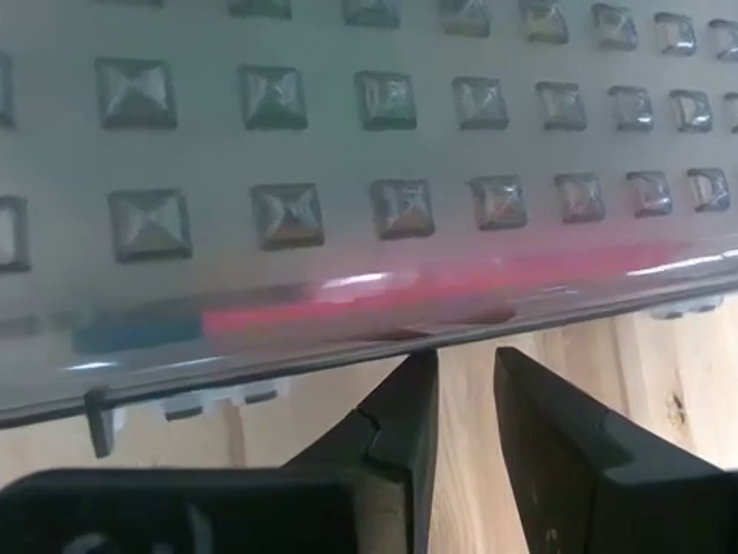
How much distance separates the camera from point column 572, row 499?
Answer: 2.5 inches
I want to know how far point column 263, row 417 is from the camera.
Answer: 5.1 inches
Is point column 259, row 254 nearer to the camera than point column 529, row 140, or the other way round?
Answer: point column 259, row 254
I want to know how far point column 17, row 185 is from the camera.
Answer: 3.4 inches
Let me know the depth of point column 108, row 214.
Answer: 3.5 inches
Say the depth of point column 183, row 434.
Answer: 4.9 inches
